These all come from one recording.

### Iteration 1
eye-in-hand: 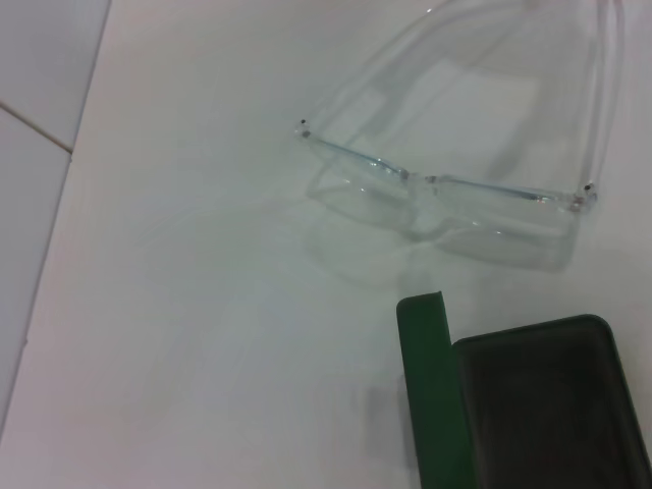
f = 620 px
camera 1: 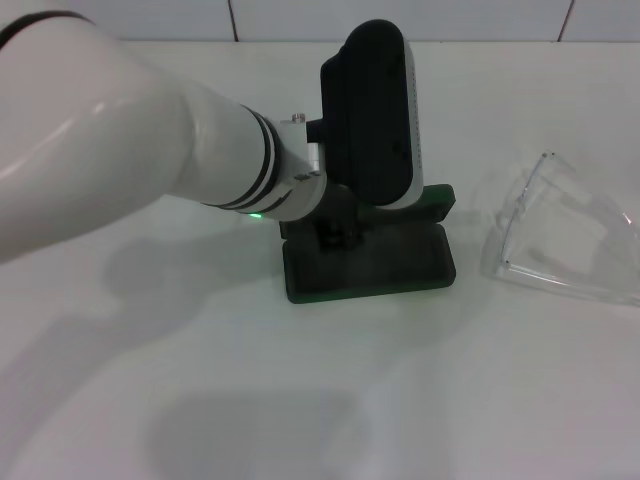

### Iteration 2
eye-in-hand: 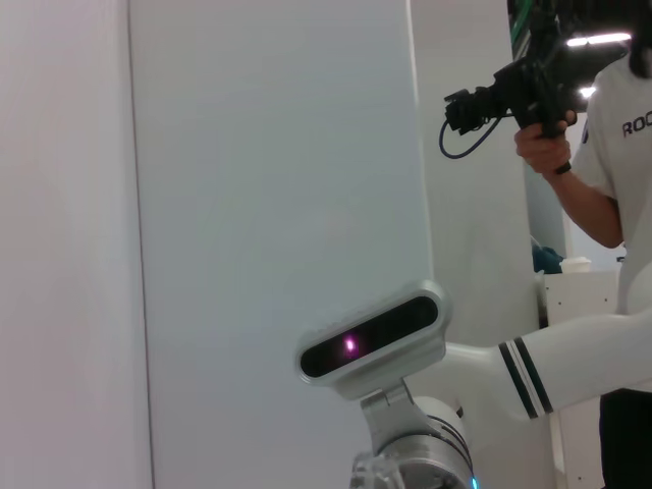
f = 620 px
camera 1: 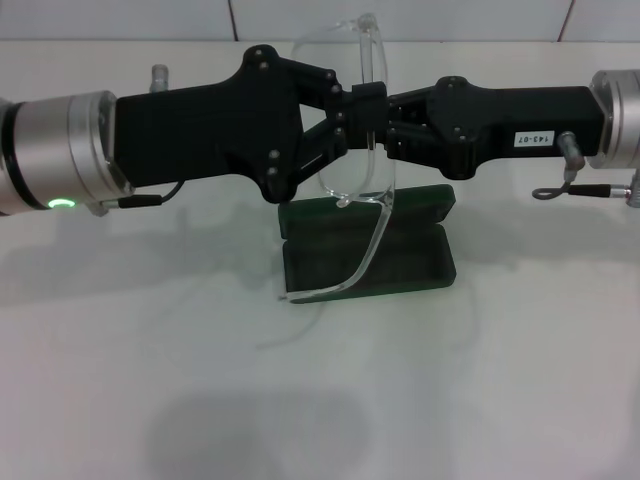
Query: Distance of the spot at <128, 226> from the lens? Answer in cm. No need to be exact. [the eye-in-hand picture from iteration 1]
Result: 40
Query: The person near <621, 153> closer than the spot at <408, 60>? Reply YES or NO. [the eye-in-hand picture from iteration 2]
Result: NO.
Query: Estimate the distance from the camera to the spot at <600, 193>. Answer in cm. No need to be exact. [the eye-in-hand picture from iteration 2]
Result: 101
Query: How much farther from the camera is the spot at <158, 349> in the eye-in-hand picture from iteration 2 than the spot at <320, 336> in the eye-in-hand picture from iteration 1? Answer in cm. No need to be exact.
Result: 52
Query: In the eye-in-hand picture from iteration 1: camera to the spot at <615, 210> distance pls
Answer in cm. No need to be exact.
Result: 27
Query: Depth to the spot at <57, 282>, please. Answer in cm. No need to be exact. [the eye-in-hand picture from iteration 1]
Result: 41
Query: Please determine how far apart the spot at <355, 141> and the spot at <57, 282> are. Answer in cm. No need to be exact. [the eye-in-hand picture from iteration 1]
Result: 22
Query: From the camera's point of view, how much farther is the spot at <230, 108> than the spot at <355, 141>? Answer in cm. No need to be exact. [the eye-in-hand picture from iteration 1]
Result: 5
